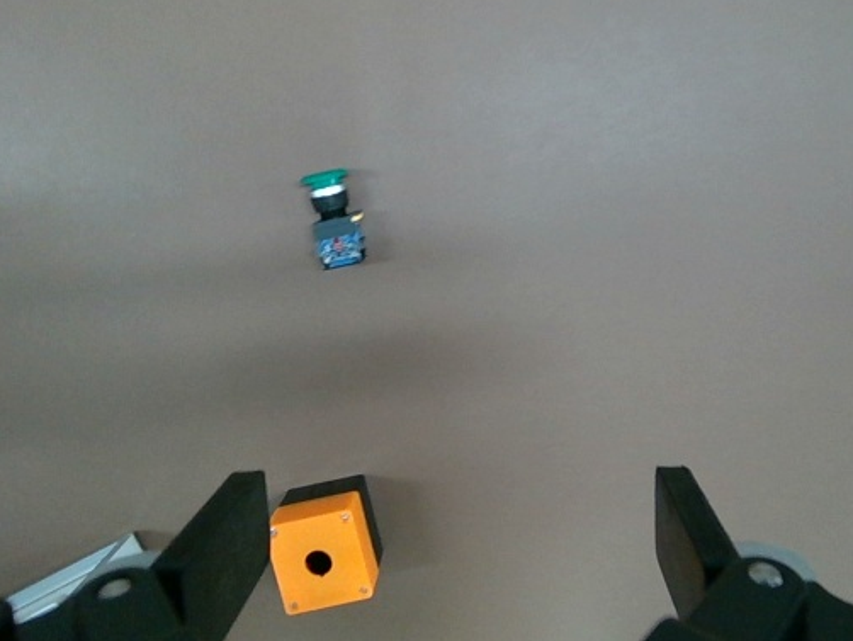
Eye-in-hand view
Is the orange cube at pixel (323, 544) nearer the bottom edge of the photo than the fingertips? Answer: Yes.
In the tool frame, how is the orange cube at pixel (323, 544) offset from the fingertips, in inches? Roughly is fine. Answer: Move 5 inches left, 9 inches down and 13 inches forward.
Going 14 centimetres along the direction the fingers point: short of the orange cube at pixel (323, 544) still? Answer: Yes
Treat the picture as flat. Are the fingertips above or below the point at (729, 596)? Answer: The fingertips appear above the point at (729, 596) in the picture.
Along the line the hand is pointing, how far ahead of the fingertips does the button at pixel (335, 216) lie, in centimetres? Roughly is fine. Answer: 38 centimetres.
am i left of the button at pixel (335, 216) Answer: No
